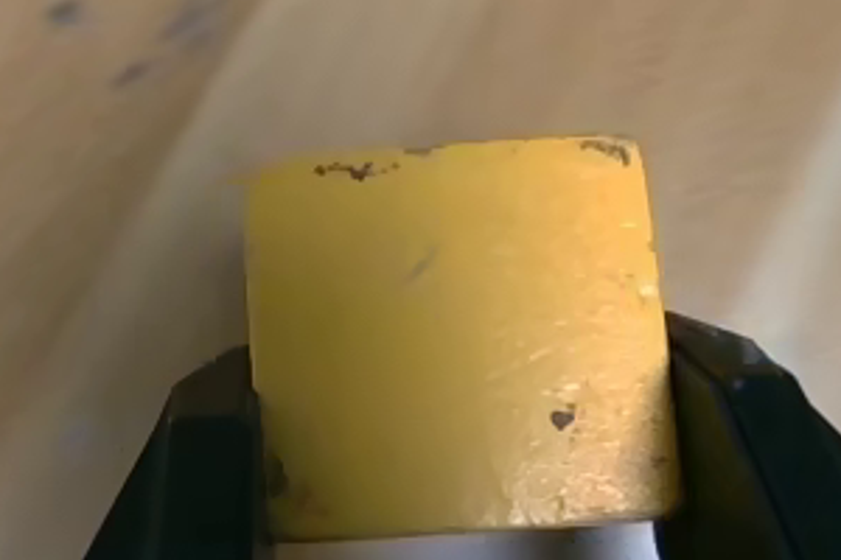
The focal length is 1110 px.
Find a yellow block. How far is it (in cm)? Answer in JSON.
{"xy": [458, 326], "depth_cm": 10.9}
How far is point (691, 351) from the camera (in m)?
0.107
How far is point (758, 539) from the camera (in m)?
0.086
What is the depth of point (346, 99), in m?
0.162
